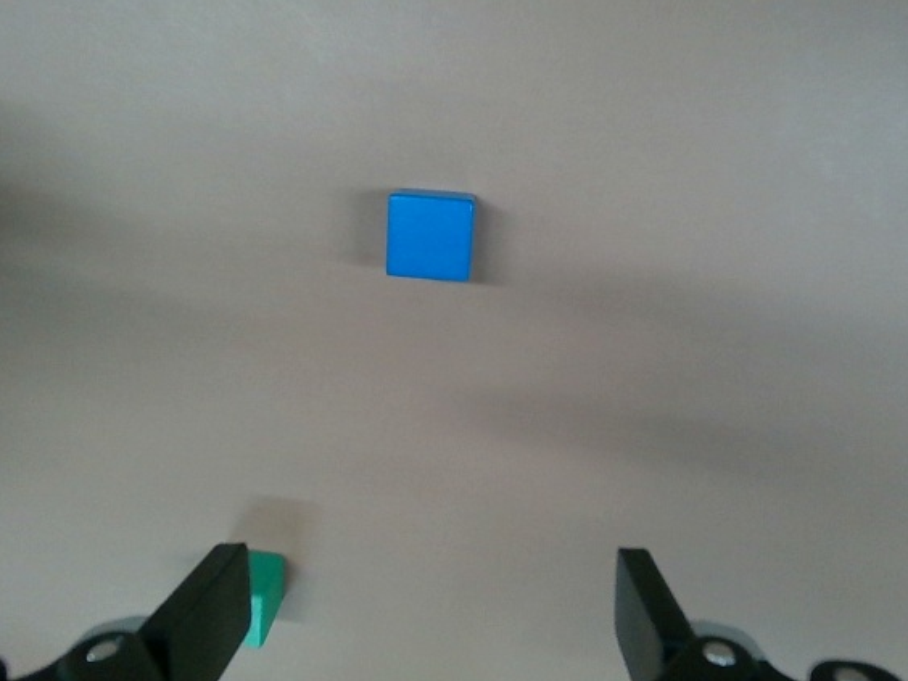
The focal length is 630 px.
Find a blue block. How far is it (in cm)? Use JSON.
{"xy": [429, 221], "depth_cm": 36.9}
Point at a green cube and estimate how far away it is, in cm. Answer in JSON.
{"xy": [268, 565], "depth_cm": 49.0}
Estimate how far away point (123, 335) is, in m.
0.44
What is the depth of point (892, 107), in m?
0.39
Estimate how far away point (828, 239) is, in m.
0.42
